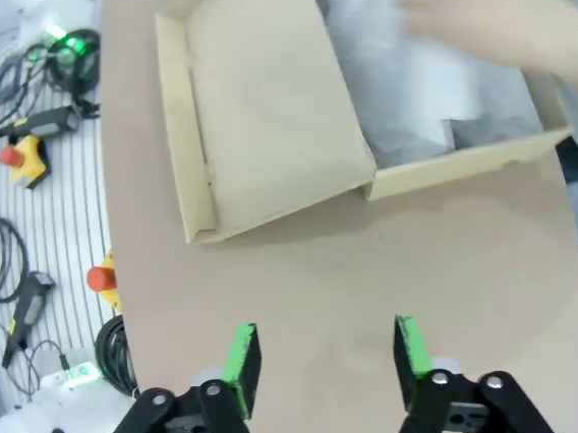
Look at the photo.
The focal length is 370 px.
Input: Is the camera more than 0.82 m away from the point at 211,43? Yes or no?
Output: No
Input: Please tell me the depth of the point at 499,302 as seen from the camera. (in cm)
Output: Approx. 37.1 cm
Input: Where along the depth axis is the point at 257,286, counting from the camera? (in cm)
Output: Approx. 41.8 cm
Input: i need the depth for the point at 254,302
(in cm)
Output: Approx. 41.6 cm
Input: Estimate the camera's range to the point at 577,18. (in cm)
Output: Approx. 16.2 cm
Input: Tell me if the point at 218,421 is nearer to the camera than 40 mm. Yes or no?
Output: No
